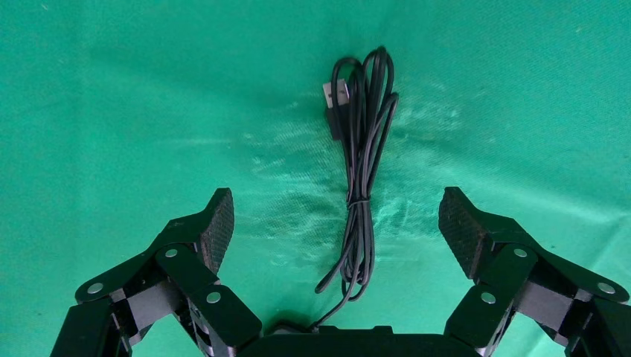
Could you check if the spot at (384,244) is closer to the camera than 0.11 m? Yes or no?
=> no
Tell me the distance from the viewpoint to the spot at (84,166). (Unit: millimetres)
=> About 164 mm from the camera.
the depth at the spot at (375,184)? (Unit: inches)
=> Approximately 7.1 in.
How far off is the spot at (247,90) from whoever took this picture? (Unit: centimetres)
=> 15.7 cm.
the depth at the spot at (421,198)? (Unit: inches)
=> Looks like 7.4 in.
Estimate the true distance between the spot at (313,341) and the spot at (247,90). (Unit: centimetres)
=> ~12.4 cm
